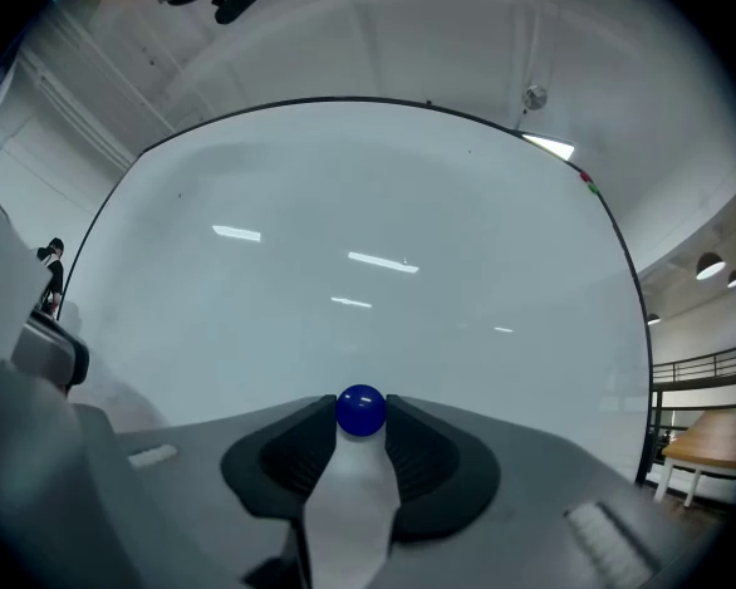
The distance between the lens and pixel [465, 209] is 17.3 centimeters.
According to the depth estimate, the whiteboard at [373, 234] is 15.6 centimeters from the camera.
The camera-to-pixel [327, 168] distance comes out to 18.3 centimeters.
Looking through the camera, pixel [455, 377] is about 12.2 centimeters away.
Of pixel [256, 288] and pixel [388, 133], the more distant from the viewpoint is pixel [388, 133].
